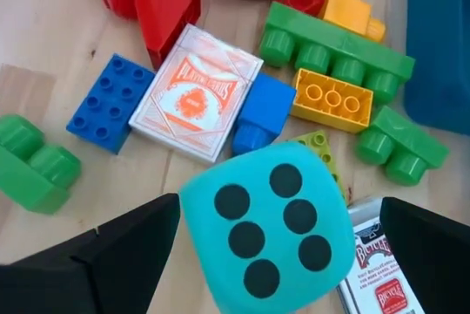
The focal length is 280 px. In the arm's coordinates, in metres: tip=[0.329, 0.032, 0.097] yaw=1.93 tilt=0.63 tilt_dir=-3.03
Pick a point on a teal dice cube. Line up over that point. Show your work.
Teal dice cube: at (267, 229)
Where the gripper would land: (265, 211)
Offset right in the picture ≈ 0.001 m
Offset up in the picture ≈ -0.008 m
Picture right, in the arm's axes = (cos(yaw), sin(yaw)) = (cos(1.93), sin(1.93)) = (-0.352, 0.936)
Picture up, in the arm's axes = (-sin(yaw), cos(yaw)) = (-0.936, -0.352)
Move = offset right × picture right + offset up × picture up = 0.001 × (-0.352, 0.936) + (-0.008) × (-0.936, -0.352) = (0.007, 0.004) m
New position = tip + move = (0.329, 0.032) + (0.007, 0.004) = (0.336, 0.036) m
Distance to move = √(0.007² + 0.004²) = 0.008 m
Lined up before the move (within 0.02 m)? 0.008 < 0.02, so yes
